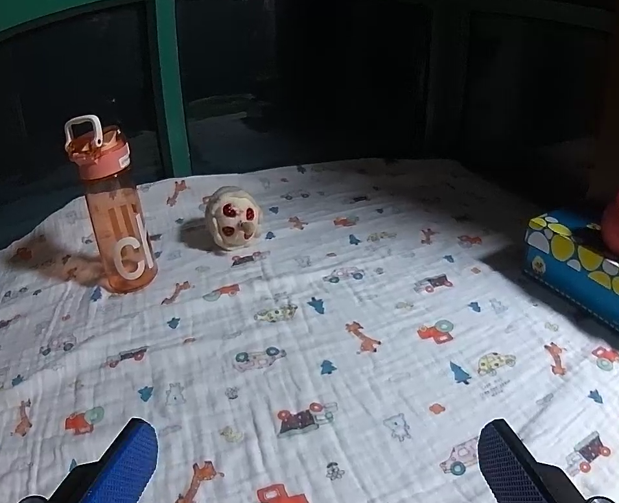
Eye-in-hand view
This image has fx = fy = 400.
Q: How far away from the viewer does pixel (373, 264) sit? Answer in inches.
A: 21 inches
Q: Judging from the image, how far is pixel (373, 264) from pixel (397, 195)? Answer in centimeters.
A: 26 centimeters
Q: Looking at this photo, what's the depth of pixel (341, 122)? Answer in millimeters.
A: 825 millimeters
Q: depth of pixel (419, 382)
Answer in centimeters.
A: 35 centimeters
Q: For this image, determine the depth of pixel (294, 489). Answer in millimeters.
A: 259 millimeters
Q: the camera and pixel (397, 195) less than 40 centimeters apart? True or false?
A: False
